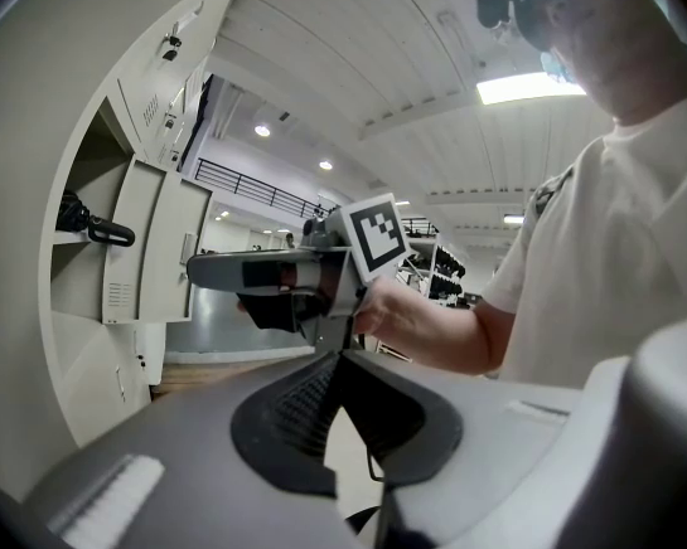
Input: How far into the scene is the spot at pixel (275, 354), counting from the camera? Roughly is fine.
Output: It's roughly 1.79m from the lens.
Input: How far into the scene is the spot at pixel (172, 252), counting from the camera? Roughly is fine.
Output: It's roughly 0.41m from the lens.
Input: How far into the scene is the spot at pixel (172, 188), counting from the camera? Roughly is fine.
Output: It's roughly 0.37m from the lens.
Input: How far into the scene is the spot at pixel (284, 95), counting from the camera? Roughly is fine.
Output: It's roughly 1.30m from the lens.
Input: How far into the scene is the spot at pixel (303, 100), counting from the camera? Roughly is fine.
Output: It's roughly 1.40m from the lens.
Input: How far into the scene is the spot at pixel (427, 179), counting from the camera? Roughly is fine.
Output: It's roughly 2.61m from the lens.
